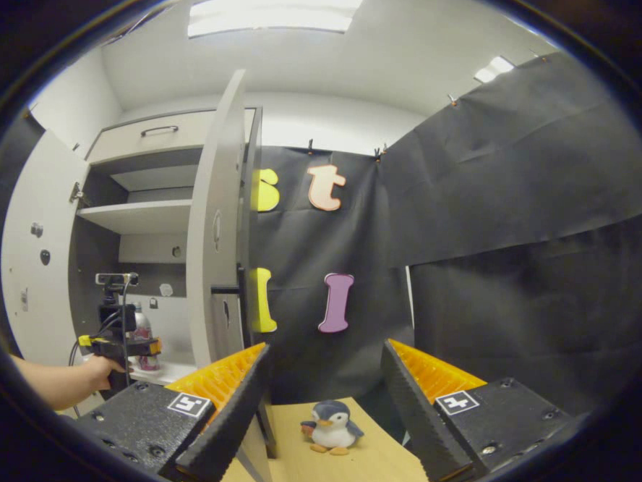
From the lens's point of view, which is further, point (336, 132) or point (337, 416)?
point (336, 132)

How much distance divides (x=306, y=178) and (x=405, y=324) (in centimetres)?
90.8

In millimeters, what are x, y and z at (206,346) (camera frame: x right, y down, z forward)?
(-97, 99, 158)

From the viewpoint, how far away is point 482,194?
578 mm

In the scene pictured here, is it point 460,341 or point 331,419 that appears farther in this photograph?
point 460,341

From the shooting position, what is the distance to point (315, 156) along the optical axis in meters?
1.146

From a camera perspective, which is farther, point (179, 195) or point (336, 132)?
point (336, 132)

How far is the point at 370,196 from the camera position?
3.646ft

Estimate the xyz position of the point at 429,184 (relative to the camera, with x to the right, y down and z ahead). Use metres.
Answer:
(0.419, -0.251, 0.804)

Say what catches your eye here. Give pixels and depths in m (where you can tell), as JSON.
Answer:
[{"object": "wooden tabletop", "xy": [335, 473]}, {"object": "tall cabinet", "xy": [147, 139], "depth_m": 0.419}, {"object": "lit panel", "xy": [275, 2]}, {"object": "toy penguin", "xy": [330, 426], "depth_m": 0.430}]

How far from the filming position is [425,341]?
77.0cm

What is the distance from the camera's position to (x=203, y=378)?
0.088 meters

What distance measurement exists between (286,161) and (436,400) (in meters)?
1.178

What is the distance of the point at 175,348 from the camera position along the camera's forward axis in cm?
55.1

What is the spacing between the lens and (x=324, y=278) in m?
0.977

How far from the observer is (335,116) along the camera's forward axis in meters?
1.741

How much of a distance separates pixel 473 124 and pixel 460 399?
0.901 meters

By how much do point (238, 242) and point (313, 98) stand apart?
204.1 centimetres
